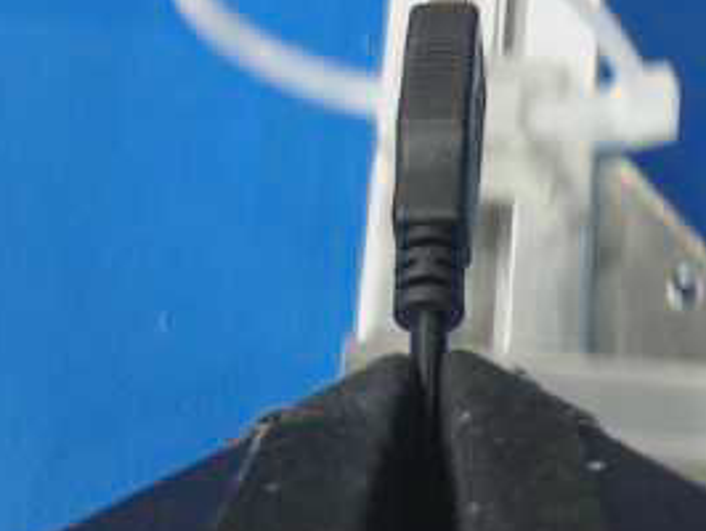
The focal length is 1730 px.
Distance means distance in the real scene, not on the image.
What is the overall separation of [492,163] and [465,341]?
0.074 feet

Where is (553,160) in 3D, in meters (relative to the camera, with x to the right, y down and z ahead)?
(0.025, -0.013, 0.218)

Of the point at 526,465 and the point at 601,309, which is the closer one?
the point at 526,465

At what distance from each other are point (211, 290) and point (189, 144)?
0.080 ft

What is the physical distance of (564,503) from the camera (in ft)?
0.331

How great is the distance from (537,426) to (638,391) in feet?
0.294

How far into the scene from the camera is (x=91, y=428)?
0.240 metres

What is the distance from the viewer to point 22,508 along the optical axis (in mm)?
236

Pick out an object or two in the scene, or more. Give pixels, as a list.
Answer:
- wire (439, 139)

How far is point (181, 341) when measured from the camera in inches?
9.68

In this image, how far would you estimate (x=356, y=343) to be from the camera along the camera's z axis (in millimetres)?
216

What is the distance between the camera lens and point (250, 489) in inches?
4.20

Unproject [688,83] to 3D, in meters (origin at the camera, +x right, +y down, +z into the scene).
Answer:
(0.051, -0.028, 0.261)

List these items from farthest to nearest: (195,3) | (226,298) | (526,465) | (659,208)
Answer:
(226,298), (659,208), (195,3), (526,465)

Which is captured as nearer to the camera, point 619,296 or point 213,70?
point 619,296

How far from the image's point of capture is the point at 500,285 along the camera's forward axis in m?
0.219

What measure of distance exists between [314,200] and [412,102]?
0.091 metres

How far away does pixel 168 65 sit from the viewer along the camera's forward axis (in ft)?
0.870
